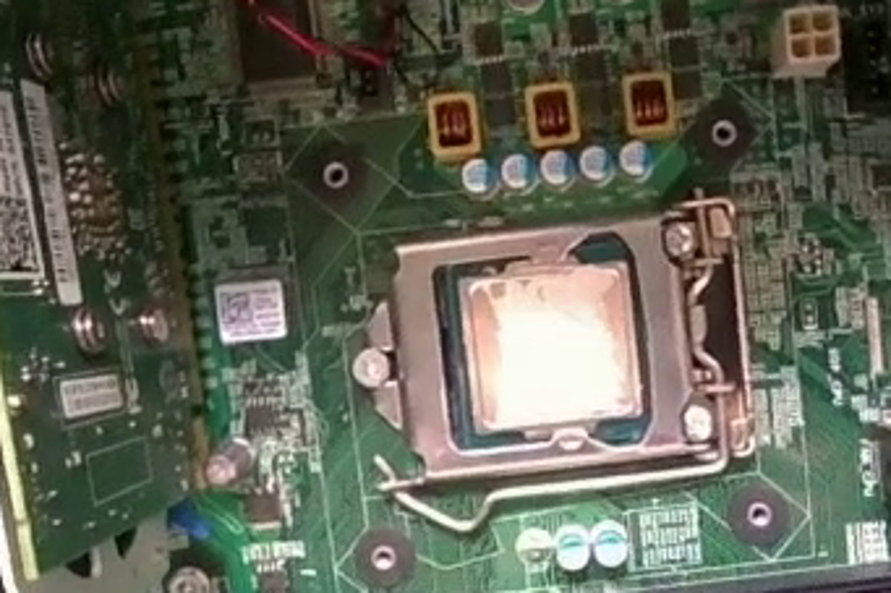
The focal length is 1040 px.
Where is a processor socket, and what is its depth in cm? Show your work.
Pixel: (578, 348)
Edge pixels: (357, 377), (746, 331)
Apparent size = √((746 - 357)² + (377 - 331)²) = 392 px
Real size ≈ 7.6 cm
Distance from the camera = focal length · real size / apparent size = 1040 · 7.6 / 392 = 20.2 cm
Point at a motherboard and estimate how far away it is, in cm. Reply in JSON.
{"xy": [398, 194], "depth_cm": 19.9}
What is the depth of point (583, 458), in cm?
20.0
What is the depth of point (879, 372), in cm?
20.5
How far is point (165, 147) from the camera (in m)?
0.198
